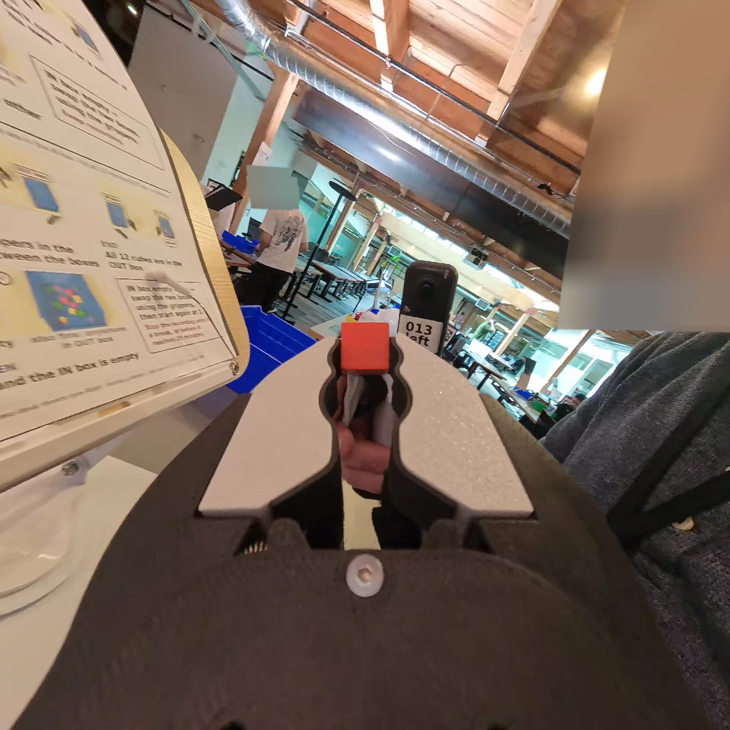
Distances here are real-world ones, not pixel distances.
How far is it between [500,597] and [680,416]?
29.9 cm

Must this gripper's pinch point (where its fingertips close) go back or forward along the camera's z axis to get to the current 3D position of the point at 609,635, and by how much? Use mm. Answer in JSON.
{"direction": "back", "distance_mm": 97}

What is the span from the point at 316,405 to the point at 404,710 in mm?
62

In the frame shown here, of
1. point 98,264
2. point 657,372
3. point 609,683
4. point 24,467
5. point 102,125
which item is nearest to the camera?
point 609,683

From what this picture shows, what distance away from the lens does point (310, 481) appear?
6.8 cm

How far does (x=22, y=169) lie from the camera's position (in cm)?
16.2

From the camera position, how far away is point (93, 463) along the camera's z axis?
285mm

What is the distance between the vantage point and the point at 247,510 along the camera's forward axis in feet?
0.204

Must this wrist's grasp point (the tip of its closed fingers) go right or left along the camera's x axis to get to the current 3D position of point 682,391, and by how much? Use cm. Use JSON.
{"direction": "right", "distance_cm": 26.4}

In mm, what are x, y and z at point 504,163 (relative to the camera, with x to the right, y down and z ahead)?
(1614, -2325, 3537)

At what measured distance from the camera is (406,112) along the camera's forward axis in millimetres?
3284

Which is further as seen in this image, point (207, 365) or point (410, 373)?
point (207, 365)

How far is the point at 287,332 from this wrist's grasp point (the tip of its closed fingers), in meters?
0.606

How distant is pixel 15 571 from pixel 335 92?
4432 millimetres

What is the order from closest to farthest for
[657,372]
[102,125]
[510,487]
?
1. [510,487]
2. [102,125]
3. [657,372]

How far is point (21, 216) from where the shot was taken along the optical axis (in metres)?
0.157

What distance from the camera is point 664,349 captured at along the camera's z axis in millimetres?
317

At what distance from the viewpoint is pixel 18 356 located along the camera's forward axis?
143 mm

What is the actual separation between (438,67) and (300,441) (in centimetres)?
469.5

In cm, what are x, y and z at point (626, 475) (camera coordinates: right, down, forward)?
(21.4, 9.0, 25.1)

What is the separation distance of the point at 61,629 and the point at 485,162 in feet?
13.616

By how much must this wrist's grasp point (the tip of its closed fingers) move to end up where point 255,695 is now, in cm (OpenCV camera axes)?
(-1.4, 5.1, -10.5)

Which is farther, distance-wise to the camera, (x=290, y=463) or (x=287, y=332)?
(x=287, y=332)

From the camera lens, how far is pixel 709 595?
0.570 feet

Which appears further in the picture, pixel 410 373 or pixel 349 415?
pixel 349 415

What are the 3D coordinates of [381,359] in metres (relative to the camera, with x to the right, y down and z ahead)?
(0.007, -0.002, 0.125)

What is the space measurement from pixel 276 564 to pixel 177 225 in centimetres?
30.5
